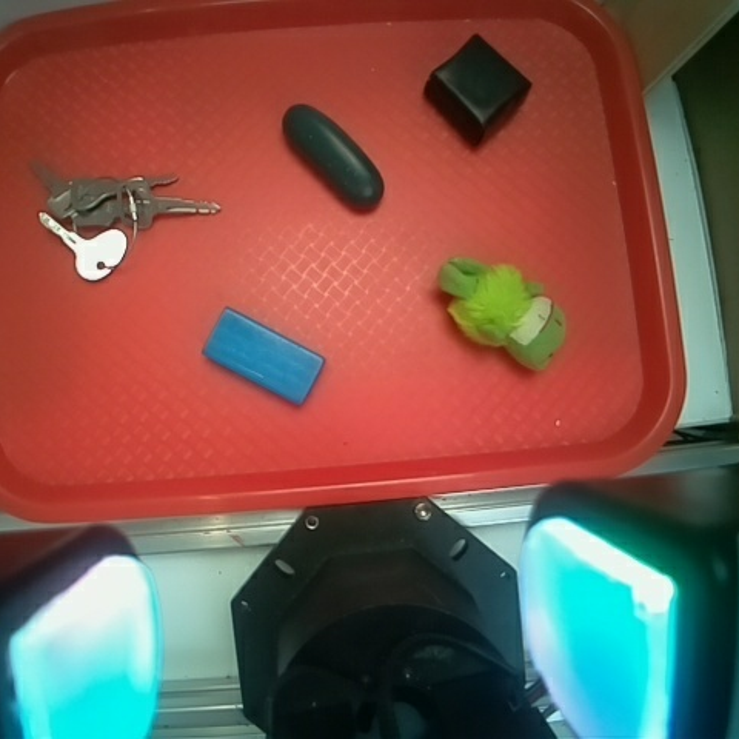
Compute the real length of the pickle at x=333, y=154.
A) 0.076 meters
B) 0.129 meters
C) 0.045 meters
A
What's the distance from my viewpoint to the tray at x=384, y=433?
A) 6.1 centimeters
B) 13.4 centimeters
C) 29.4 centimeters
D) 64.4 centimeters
C
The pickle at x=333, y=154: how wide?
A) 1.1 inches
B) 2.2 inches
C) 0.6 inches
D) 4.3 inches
A
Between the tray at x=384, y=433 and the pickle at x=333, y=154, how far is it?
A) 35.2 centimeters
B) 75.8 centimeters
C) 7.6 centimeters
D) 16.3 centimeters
D
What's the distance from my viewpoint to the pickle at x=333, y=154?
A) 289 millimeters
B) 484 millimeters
A
